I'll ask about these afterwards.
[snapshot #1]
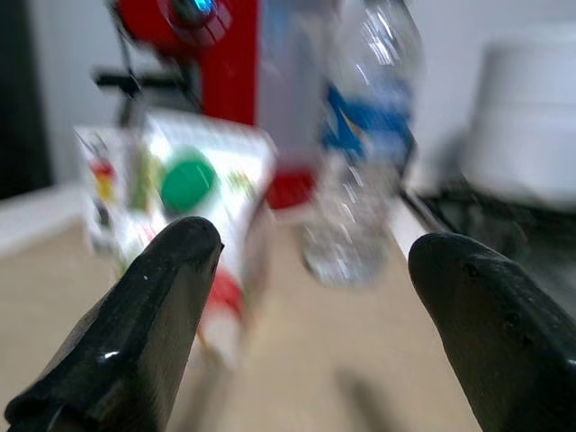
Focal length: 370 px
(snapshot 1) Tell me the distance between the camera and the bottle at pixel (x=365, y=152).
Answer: 22.4 cm.
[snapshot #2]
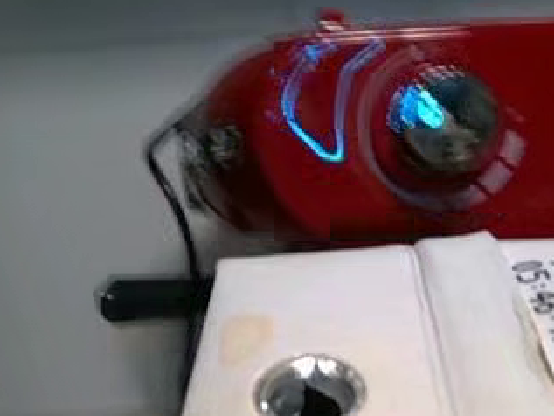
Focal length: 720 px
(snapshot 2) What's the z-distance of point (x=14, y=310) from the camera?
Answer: 51.5 cm.
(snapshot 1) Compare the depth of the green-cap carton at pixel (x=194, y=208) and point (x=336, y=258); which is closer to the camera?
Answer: The green-cap carton at pixel (x=194, y=208).
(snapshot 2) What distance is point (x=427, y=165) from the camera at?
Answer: 30.1 cm.
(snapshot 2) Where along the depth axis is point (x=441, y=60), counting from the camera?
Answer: 30.4 cm.
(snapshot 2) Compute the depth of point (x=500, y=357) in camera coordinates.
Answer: 6.9 cm.
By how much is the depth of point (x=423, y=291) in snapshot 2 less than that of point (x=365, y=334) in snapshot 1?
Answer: 12.6 cm.
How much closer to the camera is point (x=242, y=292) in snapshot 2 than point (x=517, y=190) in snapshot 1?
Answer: 29.9 cm.
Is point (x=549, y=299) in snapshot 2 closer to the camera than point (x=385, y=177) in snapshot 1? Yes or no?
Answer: Yes.
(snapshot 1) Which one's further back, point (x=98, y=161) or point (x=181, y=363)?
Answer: Point (x=98, y=161).
